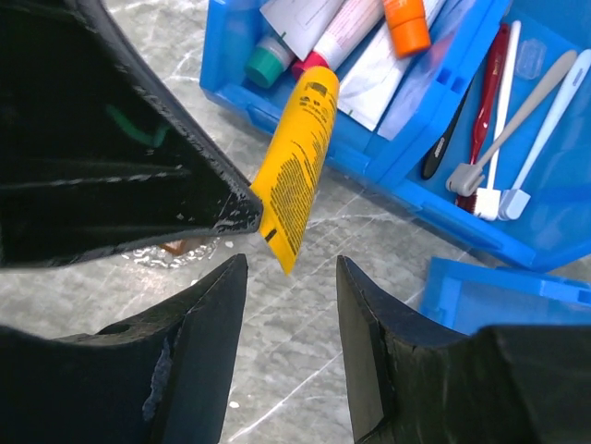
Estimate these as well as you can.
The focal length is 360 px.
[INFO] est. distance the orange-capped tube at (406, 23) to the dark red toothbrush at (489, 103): 11.0 centimetres
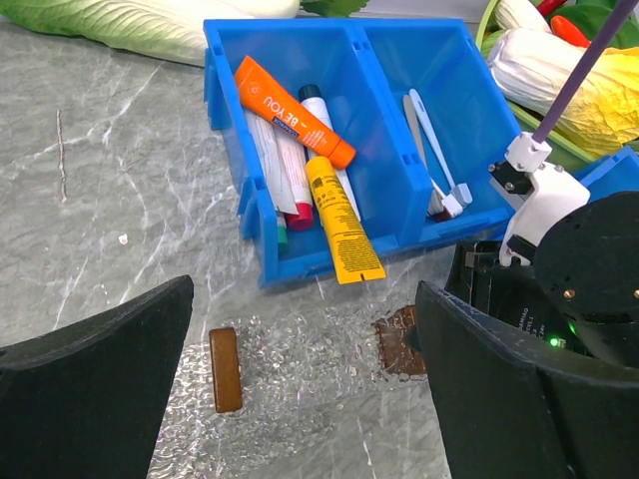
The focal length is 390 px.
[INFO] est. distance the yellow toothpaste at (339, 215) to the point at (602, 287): 25.1 centimetres
